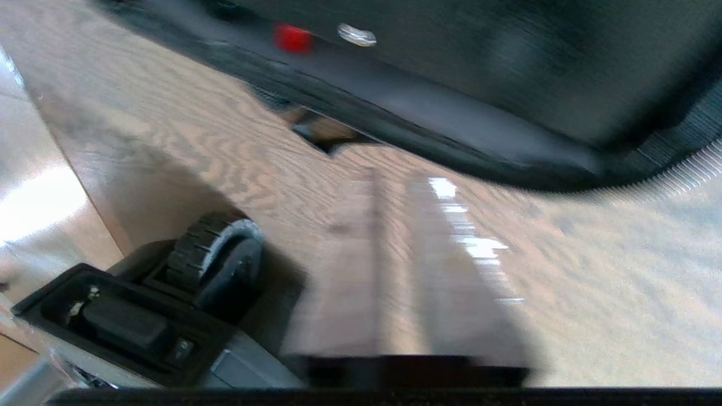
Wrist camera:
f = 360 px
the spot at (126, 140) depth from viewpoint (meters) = 0.550
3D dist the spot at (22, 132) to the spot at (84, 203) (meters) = 0.162
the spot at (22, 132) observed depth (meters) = 0.641
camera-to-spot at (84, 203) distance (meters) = 0.733
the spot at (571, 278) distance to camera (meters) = 0.393
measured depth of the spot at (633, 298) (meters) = 0.378
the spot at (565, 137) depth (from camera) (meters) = 0.165
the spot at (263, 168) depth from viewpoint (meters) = 0.474
